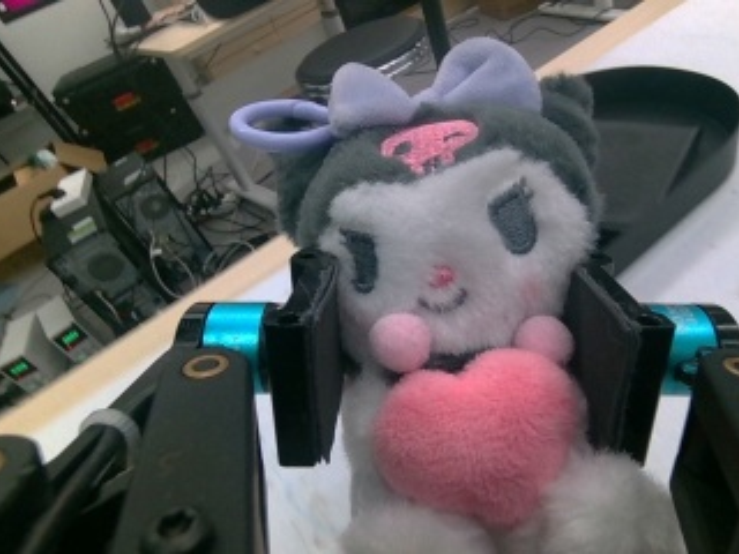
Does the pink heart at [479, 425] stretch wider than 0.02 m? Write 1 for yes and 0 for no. 1
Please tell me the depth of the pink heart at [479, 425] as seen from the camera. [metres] 0.084 m
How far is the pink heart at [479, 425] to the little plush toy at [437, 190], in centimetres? 4.7 cm
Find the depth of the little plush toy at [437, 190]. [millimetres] 103 mm
